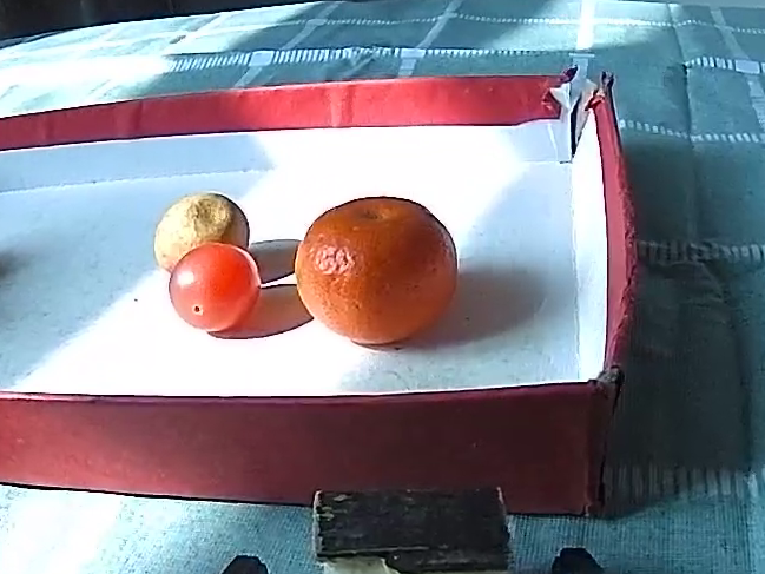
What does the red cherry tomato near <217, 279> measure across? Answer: 3 cm
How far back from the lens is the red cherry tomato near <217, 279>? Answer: 24 cm
